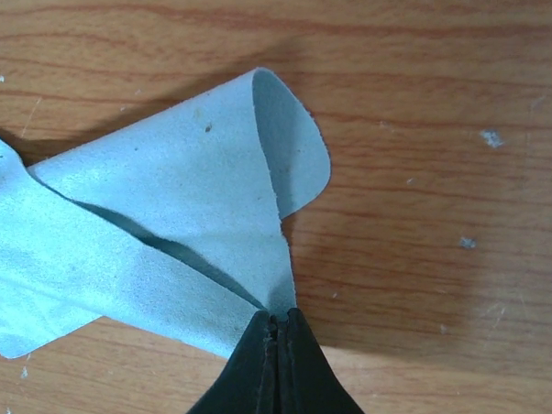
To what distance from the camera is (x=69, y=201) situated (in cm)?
9.1

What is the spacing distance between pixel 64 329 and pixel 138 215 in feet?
0.197

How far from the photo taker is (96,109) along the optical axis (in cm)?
9.1

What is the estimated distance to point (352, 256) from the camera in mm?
87

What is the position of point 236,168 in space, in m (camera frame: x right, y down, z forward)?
(-0.009, -0.008, 0.078)

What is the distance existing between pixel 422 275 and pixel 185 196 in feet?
0.193

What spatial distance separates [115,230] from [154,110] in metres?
0.033

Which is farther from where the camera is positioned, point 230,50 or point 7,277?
point 7,277

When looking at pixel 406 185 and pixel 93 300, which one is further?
pixel 93 300

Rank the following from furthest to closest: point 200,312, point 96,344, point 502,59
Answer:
1. point 96,344
2. point 200,312
3. point 502,59

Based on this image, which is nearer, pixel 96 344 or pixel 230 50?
pixel 230 50

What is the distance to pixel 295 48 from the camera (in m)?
0.075

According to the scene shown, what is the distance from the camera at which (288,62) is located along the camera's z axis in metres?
0.076

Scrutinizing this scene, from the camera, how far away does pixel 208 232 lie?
90 millimetres

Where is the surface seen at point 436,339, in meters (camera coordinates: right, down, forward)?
(0.040, 0.033, 0.089)

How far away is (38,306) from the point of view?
4.67 inches

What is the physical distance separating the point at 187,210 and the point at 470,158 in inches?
2.53

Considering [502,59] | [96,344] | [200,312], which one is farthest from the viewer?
[96,344]

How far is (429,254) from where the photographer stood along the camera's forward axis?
8.2 centimetres

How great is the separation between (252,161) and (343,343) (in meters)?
0.055

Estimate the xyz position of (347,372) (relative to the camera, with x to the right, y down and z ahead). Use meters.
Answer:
(0.020, 0.045, 0.098)

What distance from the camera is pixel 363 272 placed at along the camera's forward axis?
0.088m

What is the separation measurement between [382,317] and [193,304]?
49 millimetres
